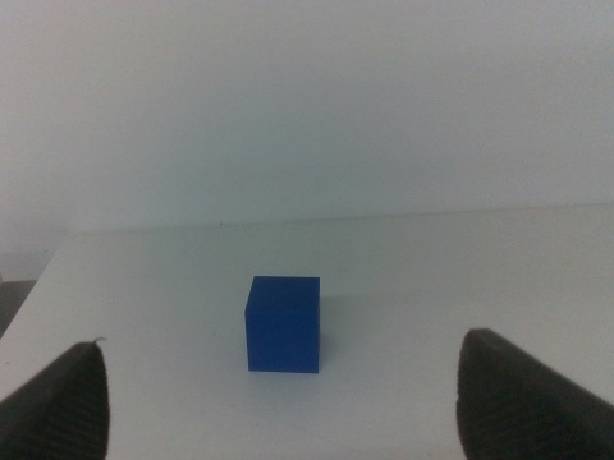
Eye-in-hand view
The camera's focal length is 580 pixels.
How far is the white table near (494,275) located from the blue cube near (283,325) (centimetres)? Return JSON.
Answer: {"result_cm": 23.0}
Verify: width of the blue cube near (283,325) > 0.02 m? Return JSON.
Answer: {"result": true}
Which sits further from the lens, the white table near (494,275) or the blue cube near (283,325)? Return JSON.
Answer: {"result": "white table"}
